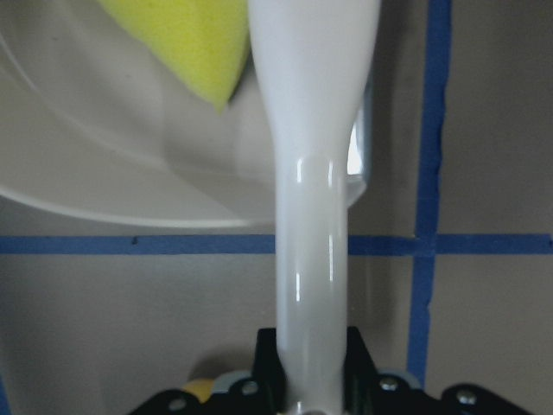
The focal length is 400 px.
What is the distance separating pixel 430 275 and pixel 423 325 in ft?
0.090

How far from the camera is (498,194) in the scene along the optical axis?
0.177 m

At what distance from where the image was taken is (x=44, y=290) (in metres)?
0.219

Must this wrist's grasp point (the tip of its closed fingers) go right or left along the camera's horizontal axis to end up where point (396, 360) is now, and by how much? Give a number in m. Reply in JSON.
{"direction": "right", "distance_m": 0.048}

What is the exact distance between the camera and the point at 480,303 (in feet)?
0.630

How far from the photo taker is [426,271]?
0.190 metres

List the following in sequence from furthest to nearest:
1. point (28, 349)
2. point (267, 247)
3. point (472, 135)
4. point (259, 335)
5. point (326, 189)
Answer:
point (28, 349), point (267, 247), point (472, 135), point (259, 335), point (326, 189)

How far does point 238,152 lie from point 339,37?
2.80 inches

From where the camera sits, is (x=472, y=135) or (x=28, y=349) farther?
(x=28, y=349)

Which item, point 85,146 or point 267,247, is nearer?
point 85,146

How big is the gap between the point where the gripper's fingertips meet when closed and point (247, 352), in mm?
64

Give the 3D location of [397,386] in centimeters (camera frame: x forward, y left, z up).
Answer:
(11.1, -3.2, -5.1)

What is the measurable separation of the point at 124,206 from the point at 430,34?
144mm

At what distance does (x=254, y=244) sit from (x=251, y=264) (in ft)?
0.037

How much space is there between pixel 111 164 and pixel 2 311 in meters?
0.133

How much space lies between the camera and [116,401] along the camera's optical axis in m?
0.233

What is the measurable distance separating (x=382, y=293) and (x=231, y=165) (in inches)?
3.81

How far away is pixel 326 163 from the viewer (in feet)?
0.371

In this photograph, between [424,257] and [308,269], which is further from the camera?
[424,257]

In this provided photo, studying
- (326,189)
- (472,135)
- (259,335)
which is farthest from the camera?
(472,135)

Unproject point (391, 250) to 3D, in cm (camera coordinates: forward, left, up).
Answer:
(18.9, -5.2, -2.1)

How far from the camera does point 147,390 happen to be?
0.228 meters

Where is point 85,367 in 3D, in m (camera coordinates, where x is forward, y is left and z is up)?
(0.229, 0.112, -0.094)

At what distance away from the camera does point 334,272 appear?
0.118 metres

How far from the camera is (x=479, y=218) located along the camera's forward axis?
18.0 cm

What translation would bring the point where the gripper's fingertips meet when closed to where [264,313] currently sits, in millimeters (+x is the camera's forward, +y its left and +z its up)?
(46, 19, 4)

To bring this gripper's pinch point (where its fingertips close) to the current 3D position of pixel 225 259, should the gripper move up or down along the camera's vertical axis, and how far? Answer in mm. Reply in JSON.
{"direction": "up", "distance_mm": 33}
